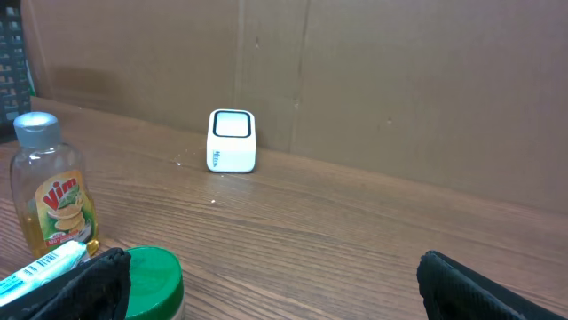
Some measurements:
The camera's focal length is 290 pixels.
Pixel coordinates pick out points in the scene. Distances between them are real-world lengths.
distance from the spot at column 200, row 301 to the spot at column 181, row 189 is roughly 0.220 metres
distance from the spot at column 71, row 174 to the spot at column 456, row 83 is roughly 0.585 metres
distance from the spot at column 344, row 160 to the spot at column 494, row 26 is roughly 0.344 metres
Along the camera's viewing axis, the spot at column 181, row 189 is 0.472 metres out.
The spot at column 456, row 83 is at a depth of 0.507 metres.
